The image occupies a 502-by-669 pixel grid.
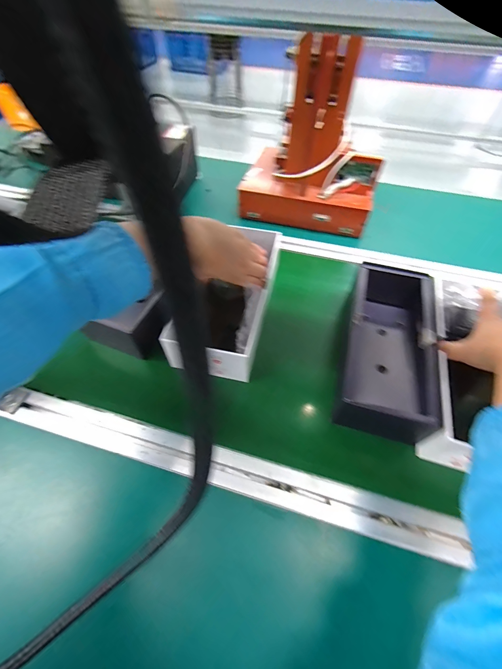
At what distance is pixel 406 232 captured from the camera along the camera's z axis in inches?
39.59

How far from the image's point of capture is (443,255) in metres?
1.033

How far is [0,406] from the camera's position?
1.280ft

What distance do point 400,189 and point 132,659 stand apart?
1177 mm

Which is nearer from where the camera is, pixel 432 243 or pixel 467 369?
pixel 467 369

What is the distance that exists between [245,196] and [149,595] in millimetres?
643

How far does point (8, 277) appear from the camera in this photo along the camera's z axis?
0.602 ft

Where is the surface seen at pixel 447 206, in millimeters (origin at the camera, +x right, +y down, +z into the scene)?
(642, -419, 963)

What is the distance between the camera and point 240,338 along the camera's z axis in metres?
0.435

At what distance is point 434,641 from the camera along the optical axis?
0.171m

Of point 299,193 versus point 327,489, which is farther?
point 299,193

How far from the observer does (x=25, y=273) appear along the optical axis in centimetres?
19.0

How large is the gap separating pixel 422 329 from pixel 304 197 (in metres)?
0.352

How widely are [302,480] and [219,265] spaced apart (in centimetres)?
29.5

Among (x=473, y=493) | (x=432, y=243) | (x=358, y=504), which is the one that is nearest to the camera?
(x=473, y=493)

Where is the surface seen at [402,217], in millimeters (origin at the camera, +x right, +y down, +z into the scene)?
(505, -389, 982)

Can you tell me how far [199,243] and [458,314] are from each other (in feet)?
1.313

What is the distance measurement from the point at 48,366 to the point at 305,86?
23.43 inches

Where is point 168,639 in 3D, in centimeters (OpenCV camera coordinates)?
(-8.2, 30.1, 29.1)

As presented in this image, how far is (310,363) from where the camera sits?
478 mm

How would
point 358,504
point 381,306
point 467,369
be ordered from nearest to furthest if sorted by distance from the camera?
point 358,504
point 467,369
point 381,306

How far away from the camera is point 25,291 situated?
0.617 ft

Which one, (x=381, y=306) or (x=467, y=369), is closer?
(x=467, y=369)
